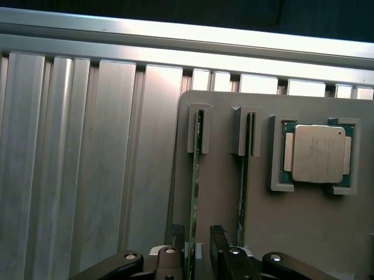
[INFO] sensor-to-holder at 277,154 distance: 0.173 m
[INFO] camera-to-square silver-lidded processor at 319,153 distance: 0.169 m
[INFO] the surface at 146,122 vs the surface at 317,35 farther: the surface at 317,35
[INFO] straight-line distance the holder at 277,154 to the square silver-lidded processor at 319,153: 0.030 m
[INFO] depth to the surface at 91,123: 0.195 m
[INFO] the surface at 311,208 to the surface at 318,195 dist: 0.012 m
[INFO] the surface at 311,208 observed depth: 0.183 m
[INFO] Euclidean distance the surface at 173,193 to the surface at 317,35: 1.159 m
